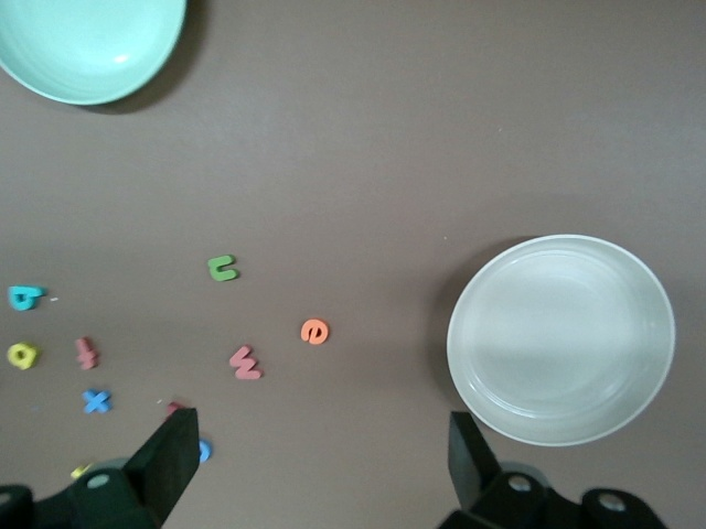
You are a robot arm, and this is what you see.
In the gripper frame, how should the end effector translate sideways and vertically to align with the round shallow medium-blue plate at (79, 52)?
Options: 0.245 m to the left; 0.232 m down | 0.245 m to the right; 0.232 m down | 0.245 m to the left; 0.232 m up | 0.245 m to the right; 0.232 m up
0.245 m to the left; 0.232 m up
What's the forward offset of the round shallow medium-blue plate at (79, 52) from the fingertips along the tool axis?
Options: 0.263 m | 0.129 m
0.263 m
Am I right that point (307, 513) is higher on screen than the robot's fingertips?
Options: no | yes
no
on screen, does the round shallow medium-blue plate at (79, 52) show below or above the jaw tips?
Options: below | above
above
